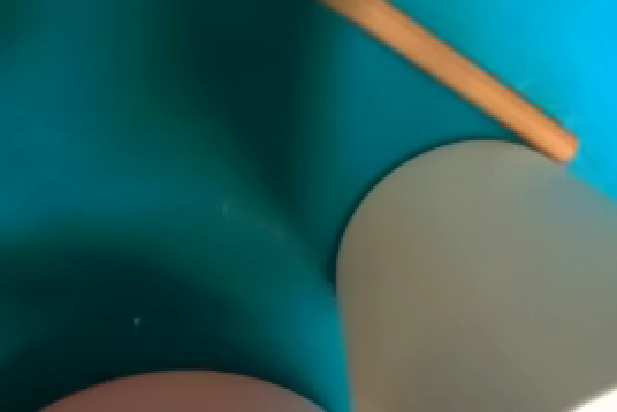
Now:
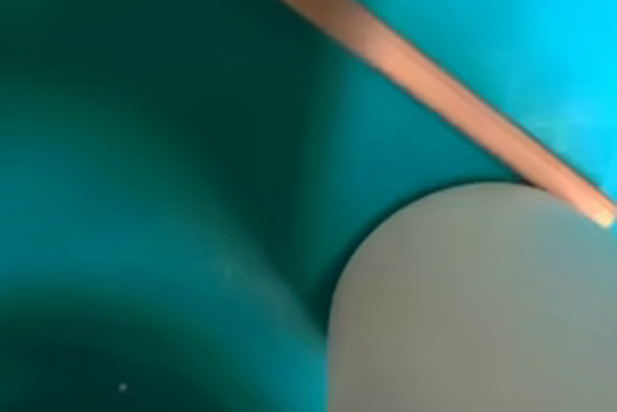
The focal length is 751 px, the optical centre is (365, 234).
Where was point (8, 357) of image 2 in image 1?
[32, 297]
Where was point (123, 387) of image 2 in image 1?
[137, 322]
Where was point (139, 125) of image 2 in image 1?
[138, 78]
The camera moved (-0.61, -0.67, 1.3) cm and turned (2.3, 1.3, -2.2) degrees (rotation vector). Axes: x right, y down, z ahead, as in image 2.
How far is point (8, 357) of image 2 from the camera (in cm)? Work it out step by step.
In image 1: (32, 297)
Lens distortion: small
Without the rotation = (32, 297) rotated by (-2.3, -1.3, 2.2) degrees = (7, 315)
Disparity in y = 315 - 357 = -42 px
Pixels from centre = 315 - 234 = 81 px
Depth = (focal length × move down - pixels from centre × move ahead) / disparity = (751 × (-0.67) - 81 × 1.3) / (-42) = (-503.17 - 105.3) / (-42) = -608.47 / (-42) = 14.5 cm
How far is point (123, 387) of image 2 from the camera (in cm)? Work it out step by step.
In image 1: (137, 322)
Lens distortion: small
Without the rotation = (137, 322) rotated by (-2.3, -1.3, 2.2) degrees = (113, 344)
Disparity in y = 344 - 387 = -43 px
Pixels from centre = 344 - 234 = 110 px
Depth = (focal length × move down - pixels from centre × move ahead) / disparity = (751 × (-0.67) - 110 × 1.3) / (-43) = (-503.17 - 143) / (-43) = -646.17 / (-43) = 15.0 cm
